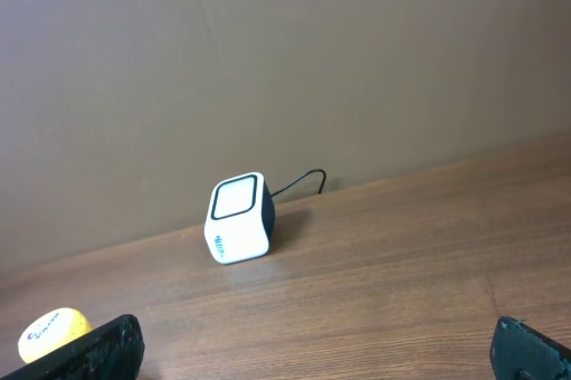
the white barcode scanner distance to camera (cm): 51.2
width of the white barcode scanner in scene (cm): 10.4
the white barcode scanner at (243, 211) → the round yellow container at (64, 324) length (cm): 24.1
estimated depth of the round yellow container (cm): 33.9
